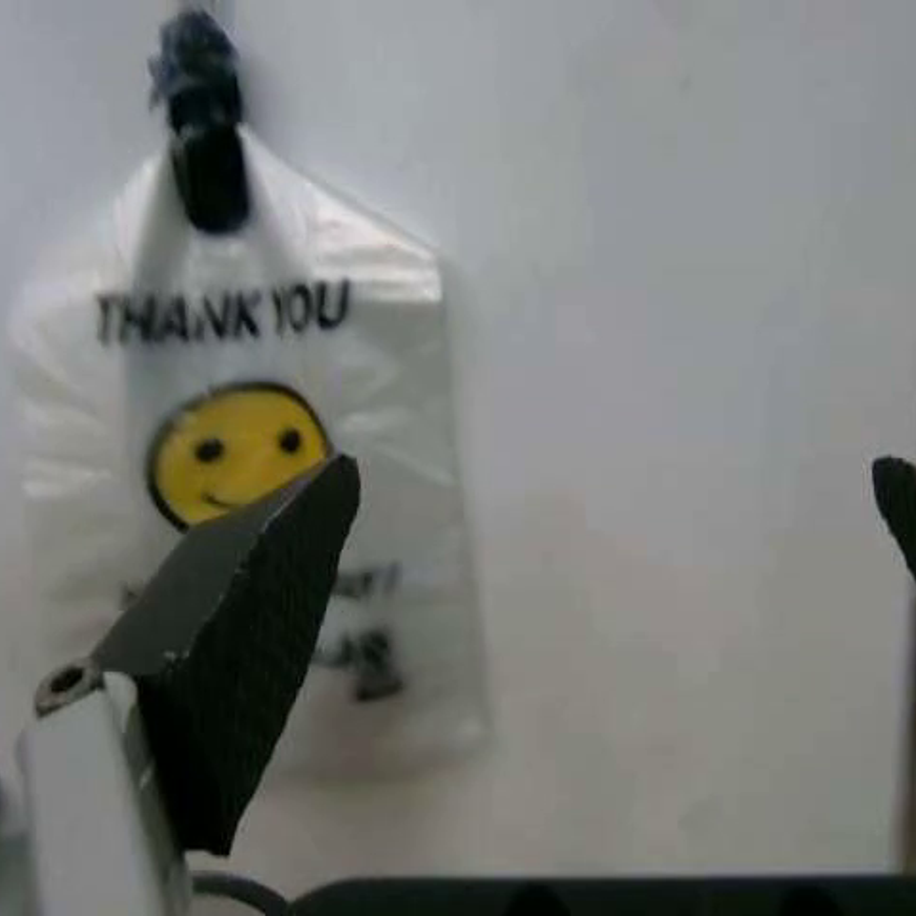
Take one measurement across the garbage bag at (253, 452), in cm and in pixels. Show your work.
Actual span ≈ 29.9 cm
Edge pixels: (24, 478), (452, 431)
Span in pixels = √((452 - 24)² + (478 - 431)²) = 431 px
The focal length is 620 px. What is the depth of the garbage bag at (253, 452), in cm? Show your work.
Distance = focal length × actual span / span in pixels = 620 × 29.9 / 431 = 43.0 cm
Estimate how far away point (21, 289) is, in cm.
43.4
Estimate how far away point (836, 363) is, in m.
0.47
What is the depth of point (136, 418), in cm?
42.3
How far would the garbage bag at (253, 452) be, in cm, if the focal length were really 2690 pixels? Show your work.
Distance = focal length × actual span / span in pixels = 2690 × 29.9 / 431 = 186.6 cm
